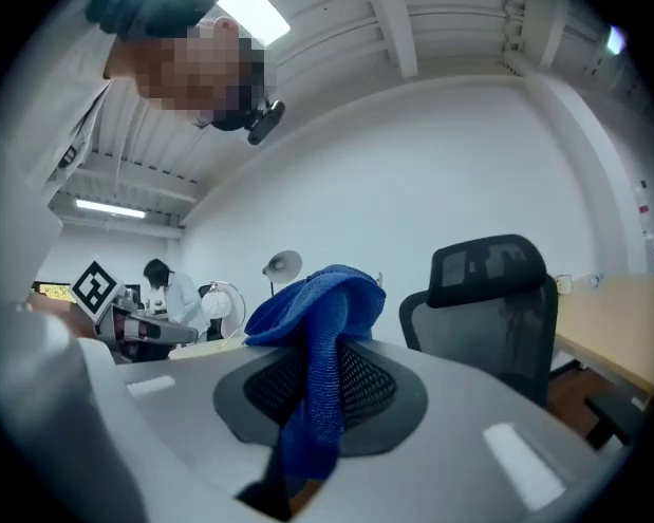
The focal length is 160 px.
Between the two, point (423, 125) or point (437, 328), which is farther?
point (423, 125)

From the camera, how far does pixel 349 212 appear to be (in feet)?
3.56

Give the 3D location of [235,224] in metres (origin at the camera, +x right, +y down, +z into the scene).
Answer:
(-1.026, -0.413, 1.624)

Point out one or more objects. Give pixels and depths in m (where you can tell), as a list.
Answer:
- chair (499, 299)
- cloth (314, 339): 0.096 m
- white wall (413, 170): 0.895 m

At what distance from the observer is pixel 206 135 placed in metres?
1.27

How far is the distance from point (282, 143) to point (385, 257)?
1483 mm

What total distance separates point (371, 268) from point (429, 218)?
0.48m

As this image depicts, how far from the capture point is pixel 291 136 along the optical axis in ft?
4.37

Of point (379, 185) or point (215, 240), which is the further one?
point (215, 240)

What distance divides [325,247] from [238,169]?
1.60m

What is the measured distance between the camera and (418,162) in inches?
34.54

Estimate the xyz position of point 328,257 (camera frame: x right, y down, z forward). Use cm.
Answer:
(0.7, -3.0, 114.2)

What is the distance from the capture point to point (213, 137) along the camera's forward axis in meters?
1.33

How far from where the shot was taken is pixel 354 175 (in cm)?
106.9

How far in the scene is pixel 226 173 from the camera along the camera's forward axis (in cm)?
183.6

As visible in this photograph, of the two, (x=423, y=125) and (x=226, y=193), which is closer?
(x=423, y=125)

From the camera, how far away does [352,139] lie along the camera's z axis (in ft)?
3.53

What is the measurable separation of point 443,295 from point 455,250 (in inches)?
5.02
